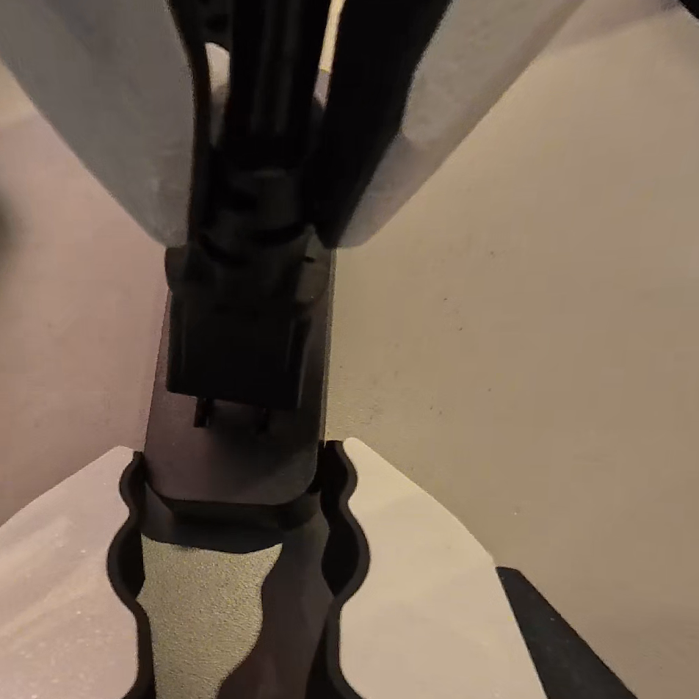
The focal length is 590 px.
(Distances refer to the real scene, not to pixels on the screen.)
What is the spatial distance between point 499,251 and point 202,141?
5.93 inches

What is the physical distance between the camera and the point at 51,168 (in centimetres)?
17.9

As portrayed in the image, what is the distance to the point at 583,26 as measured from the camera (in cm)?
25.7

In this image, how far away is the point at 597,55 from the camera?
252 millimetres

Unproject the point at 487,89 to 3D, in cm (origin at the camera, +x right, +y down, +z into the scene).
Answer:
(1.1, -2.2, 6.5)

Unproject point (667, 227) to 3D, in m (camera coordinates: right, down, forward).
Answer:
(0.095, -0.032, 0.220)

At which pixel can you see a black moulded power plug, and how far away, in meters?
(243,328), 0.088 meters

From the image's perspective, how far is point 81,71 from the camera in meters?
0.052

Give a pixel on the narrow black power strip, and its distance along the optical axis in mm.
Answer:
[228,473], 118 mm

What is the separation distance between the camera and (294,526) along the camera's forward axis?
0.132 m

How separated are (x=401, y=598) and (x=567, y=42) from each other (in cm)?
22.5

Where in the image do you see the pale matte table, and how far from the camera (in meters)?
(606, 396), 0.184 meters

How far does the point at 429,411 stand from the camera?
0.554 feet

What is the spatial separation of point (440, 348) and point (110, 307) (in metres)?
0.093

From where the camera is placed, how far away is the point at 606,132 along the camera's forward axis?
234 millimetres

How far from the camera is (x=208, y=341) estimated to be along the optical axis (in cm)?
9.0
